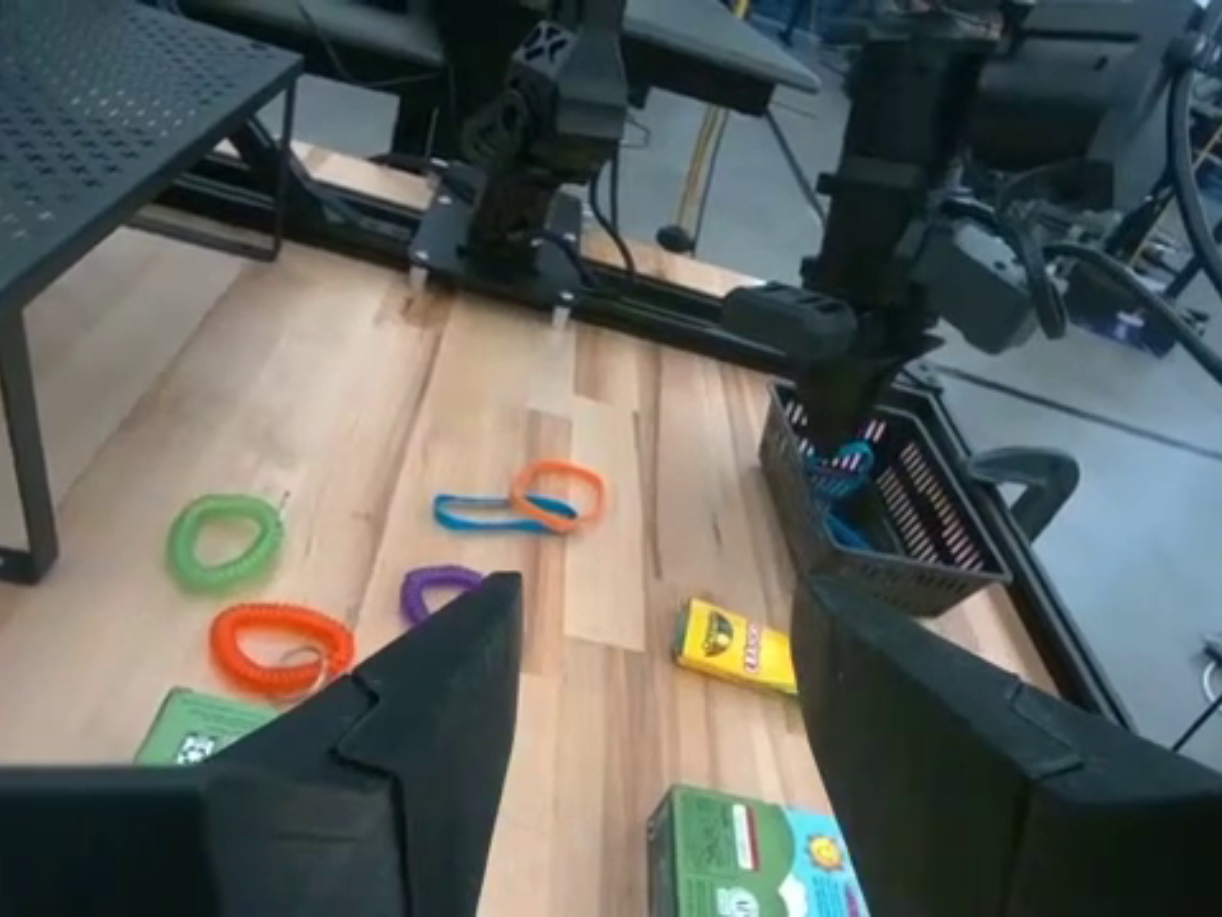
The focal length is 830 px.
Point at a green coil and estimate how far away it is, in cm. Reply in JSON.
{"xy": [204, 576], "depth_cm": 34.9}
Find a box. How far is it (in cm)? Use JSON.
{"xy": [747, 857], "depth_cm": 30.1}
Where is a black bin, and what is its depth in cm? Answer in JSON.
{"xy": [927, 513], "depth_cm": 51.7}
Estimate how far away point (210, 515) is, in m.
0.378
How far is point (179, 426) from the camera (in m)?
0.418
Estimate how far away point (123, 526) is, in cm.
36.1
